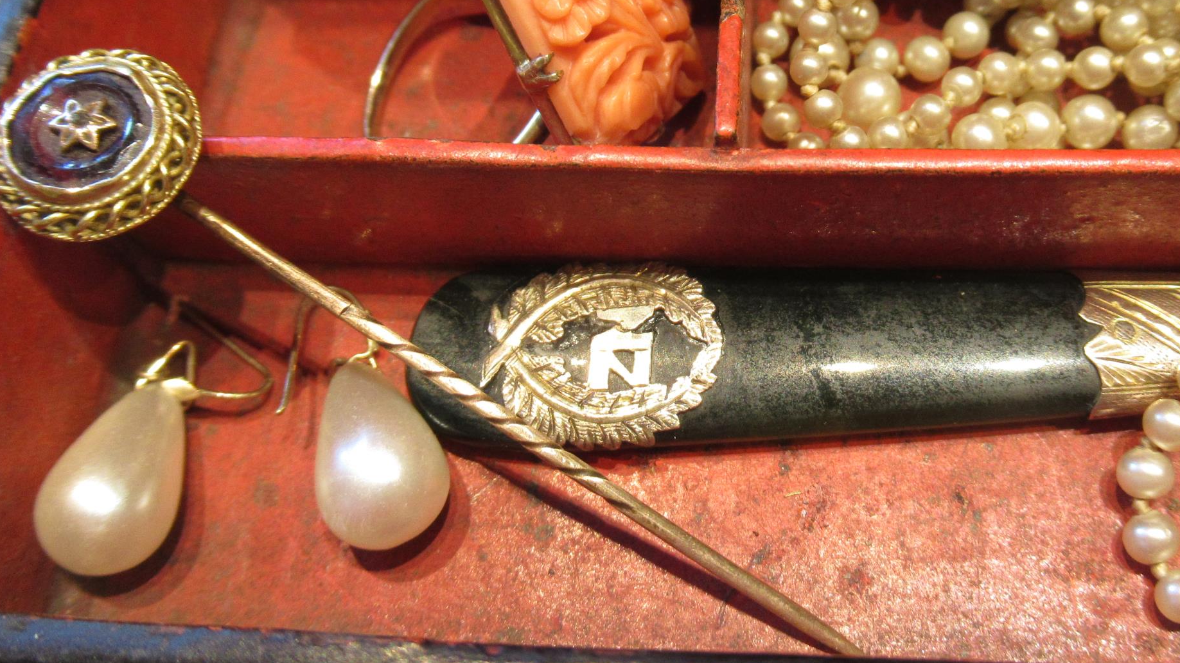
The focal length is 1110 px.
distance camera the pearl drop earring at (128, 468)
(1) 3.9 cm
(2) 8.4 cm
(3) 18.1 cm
(2)
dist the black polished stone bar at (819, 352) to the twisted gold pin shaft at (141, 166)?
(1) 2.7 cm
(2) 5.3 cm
(2)
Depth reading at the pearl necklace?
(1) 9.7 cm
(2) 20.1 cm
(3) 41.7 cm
(1)
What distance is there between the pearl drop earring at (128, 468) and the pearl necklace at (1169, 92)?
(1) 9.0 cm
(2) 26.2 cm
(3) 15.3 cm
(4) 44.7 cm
(1)
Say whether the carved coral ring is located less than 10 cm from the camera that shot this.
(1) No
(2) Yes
(2)
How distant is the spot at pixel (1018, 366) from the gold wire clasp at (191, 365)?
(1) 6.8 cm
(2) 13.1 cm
(1)
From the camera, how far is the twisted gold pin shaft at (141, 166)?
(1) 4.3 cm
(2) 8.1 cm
(2)
